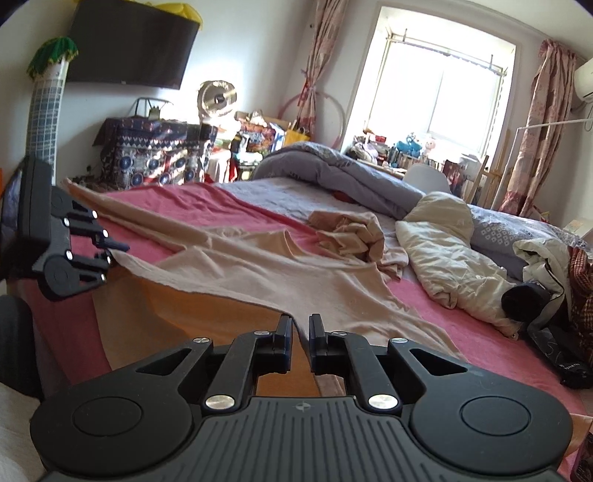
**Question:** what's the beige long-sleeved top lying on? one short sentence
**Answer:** It's lying on the pink bedsheet.

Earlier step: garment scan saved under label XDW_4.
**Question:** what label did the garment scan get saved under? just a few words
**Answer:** Saved under XDW_4

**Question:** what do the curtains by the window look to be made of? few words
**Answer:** Fabric, by the look of it

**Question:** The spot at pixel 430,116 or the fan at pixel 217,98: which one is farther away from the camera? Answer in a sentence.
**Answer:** The spot at pixel 430,116 is the farther one.

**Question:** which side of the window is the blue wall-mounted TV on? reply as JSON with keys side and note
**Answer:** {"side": "left", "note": "the TV is black, not blue"}

